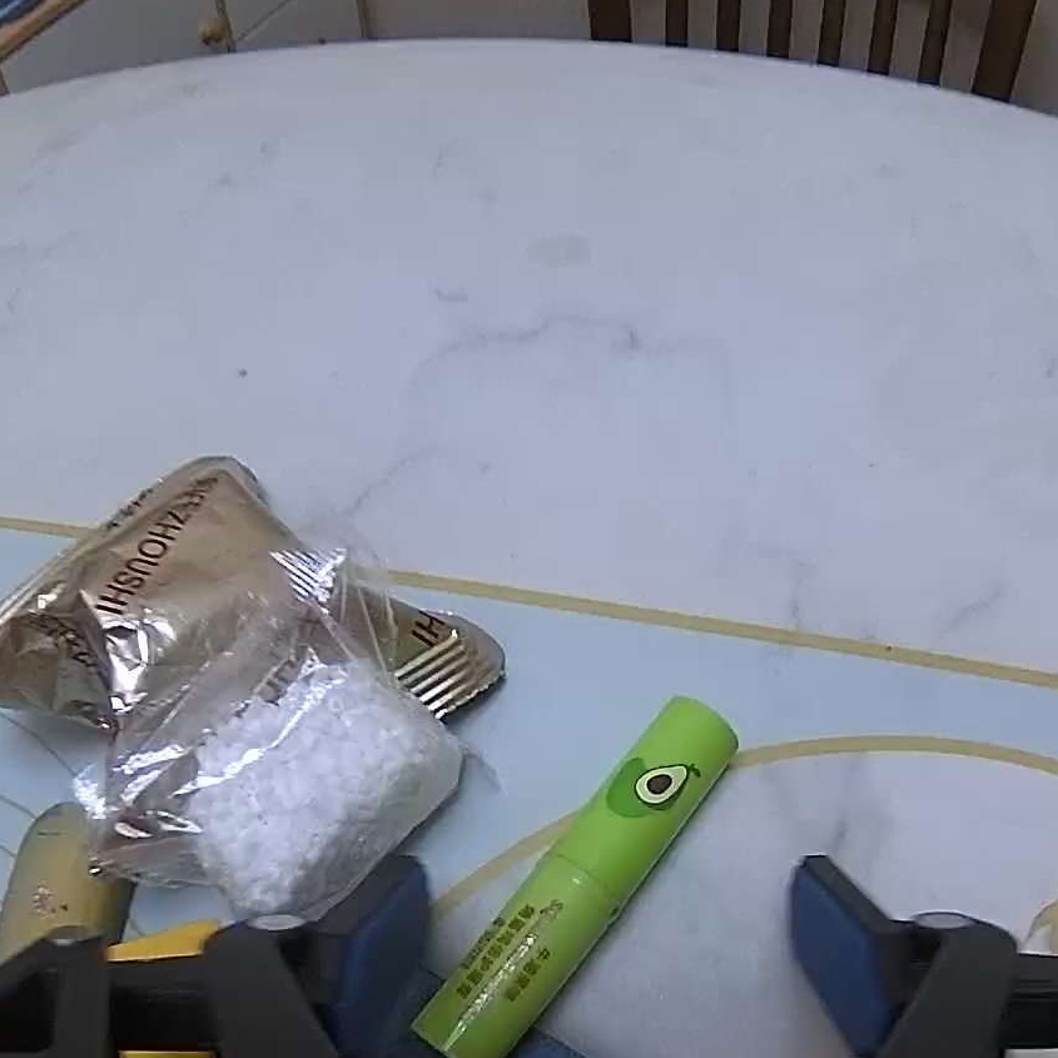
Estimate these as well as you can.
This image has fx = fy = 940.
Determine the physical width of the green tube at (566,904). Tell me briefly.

For the green tube at (566,904), the width is 1.7 centimeters.

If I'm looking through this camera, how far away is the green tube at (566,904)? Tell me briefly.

The green tube at (566,904) has a depth from the camera of 15.9 centimeters.

